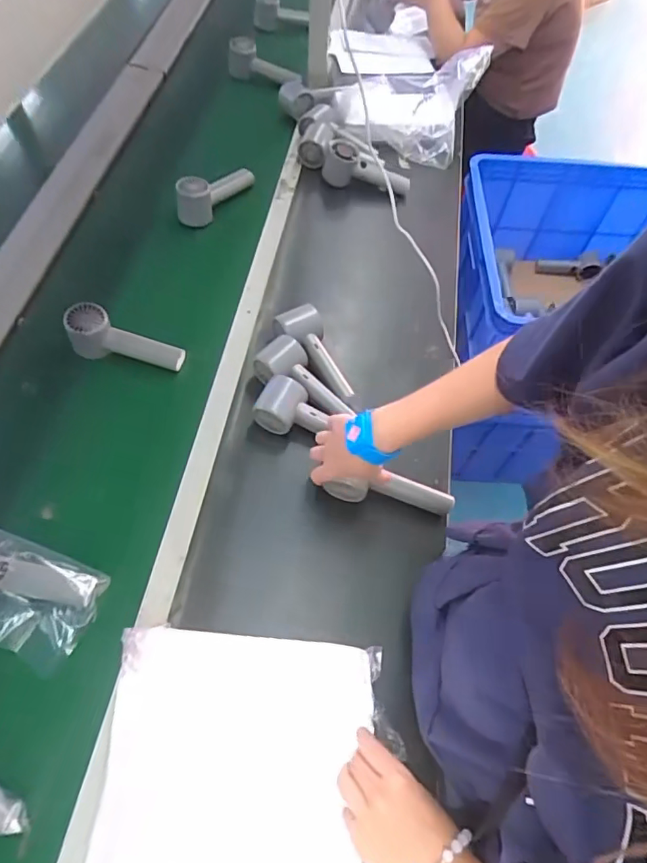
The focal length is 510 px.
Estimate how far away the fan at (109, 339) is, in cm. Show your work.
Endpoints: (64, 312), (178, 372)
Real size ≈ 17.7 cm
Size in the image = √((178 − 64)² + (372 − 312)²) = 129 px
Depth = focal length × real size ÷ size in the image = 510 × 17.7 ÷ 129 = 70.0 cm
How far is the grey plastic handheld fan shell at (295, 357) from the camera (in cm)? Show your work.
Endpoints: (279, 336), (339, 414)
Real size ≈ 13.2 cm
Size in the image = √((339 − 279)² + (414 − 336)²) = 98 px
Depth = focal length × real size ÷ size in the image = 510 × 13.2 ÷ 98 = 68.7 cm
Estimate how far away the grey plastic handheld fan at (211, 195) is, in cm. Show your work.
Endpoints: (175, 194), (254, 183)
Real size ≈ 13.4 cm
Size in the image = √((254 − 175)² + (194 − 183)²) = 80 px
Depth = focal length × real size ÷ size in the image = 510 × 13.4 ÷ 80 = 85.4 cm
